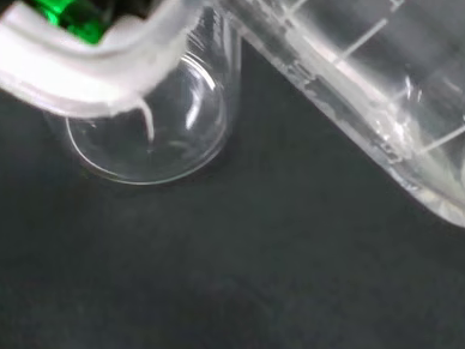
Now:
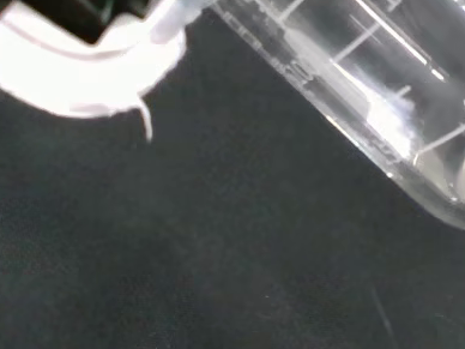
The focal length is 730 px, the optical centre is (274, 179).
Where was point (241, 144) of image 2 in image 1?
[323, 199]
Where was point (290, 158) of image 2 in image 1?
[377, 209]
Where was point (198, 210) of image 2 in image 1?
[283, 270]
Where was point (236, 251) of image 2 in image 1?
[327, 310]
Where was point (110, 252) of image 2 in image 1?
[195, 319]
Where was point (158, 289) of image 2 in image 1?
out of view
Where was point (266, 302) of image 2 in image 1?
out of view
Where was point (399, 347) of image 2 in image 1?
out of view
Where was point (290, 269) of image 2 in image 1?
[389, 326]
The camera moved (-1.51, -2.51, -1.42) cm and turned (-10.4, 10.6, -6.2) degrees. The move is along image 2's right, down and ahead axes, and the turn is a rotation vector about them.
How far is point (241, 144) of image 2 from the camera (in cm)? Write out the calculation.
Match in image 1: (323, 199)
Lens distortion: small
Without the rotation = (323, 199) rotated by (10.4, -10.6, 6.2) degrees = (192, 63)
Disparity in y = 63 - 144 = -81 px
Pixels from centre = 63 - 179 = -116 px
Depth = (focal length · move down - pixels from centre · move ahead) / disparity = (730 · (-2.51) - (-116) · (-1.42)) / (-81) = (-1832.3 - 164.72) / (-81) = -1997.02 / (-81) = 24.7 cm
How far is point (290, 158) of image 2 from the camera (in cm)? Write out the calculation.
Match in image 1: (377, 209)
Lens distortion: small
Without the rotation = (377, 209) rotated by (10.4, -10.6, 6.2) degrees = (245, 80)
Disparity in y = 80 - 158 = -78 px
Pixels from centre = 80 - 179 = -99 px
Depth = (focal length · move down - pixels from centre · move ahead) / disparity = (730 · (-2.51) - (-99) · (-1.42)) / (-78) = (-1832.3 - 140.58) / (-78) = -1972.88 / (-78) = 25.3 cm
